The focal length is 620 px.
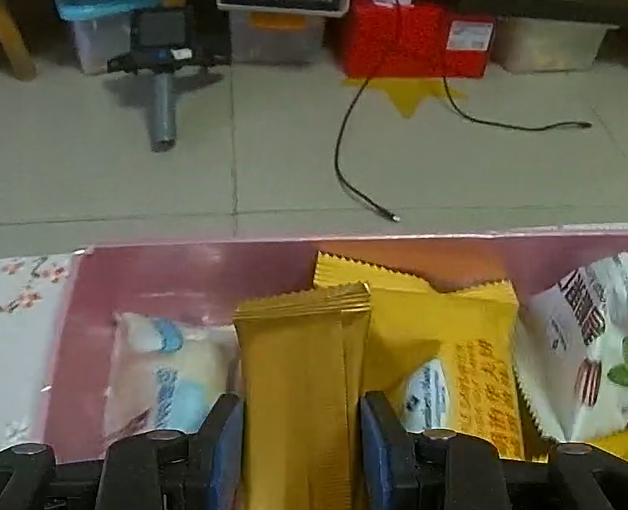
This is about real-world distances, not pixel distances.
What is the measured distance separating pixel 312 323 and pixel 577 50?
0.999m

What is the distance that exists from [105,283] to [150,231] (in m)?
0.512

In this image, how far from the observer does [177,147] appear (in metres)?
0.792

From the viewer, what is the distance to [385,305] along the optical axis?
0.180 metres

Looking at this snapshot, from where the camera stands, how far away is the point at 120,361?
0.657ft

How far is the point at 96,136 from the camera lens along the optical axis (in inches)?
31.30

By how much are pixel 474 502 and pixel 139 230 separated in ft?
2.143

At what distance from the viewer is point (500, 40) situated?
3.102ft

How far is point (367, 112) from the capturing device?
86.9cm

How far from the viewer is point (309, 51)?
3.019 feet

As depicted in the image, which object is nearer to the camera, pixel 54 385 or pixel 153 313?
pixel 54 385

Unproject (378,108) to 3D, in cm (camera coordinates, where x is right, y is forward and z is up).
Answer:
(9.4, 87.9, 21.3)

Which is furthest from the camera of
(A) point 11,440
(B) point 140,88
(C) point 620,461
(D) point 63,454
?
(B) point 140,88

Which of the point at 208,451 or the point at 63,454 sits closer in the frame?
the point at 208,451

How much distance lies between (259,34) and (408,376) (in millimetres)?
814

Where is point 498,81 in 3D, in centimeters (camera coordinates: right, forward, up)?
(30.1, 95.4, 28.3)

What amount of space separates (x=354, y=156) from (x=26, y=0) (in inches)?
21.78

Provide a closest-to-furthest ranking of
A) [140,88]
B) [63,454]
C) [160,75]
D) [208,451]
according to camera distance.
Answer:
[208,451] → [63,454] → [160,75] → [140,88]

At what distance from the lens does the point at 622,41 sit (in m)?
1.090

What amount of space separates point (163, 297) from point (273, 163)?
589mm

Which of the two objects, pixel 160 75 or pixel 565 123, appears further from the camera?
pixel 565 123

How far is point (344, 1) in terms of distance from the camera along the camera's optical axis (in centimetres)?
83.3

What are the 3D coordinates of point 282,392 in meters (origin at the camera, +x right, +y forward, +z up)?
(-0.008, 0.149, -0.034)
